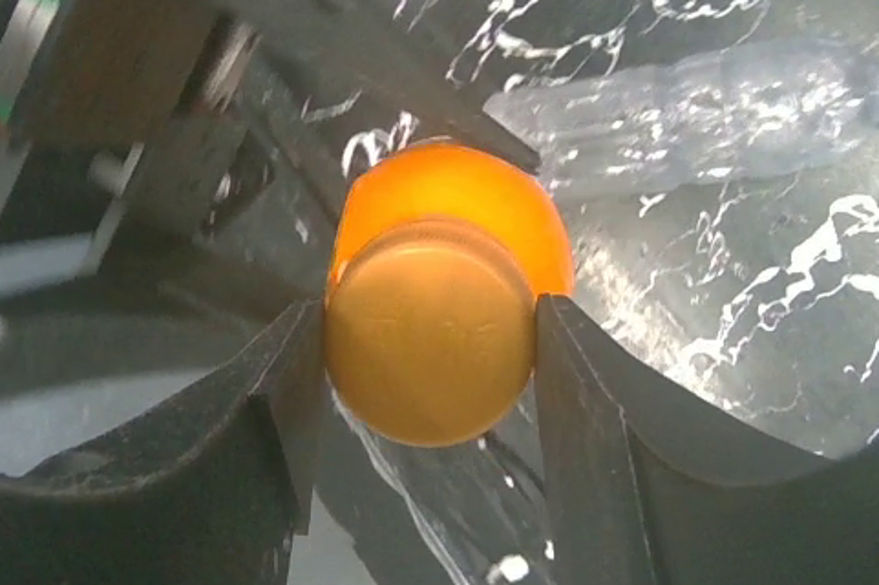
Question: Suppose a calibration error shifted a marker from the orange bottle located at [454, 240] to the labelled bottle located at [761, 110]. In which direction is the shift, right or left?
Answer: right

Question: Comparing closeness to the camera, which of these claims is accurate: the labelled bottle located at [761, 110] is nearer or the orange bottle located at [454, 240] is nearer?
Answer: the orange bottle is nearer

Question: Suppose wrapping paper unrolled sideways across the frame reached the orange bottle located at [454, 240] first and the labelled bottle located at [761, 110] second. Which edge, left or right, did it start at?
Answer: left

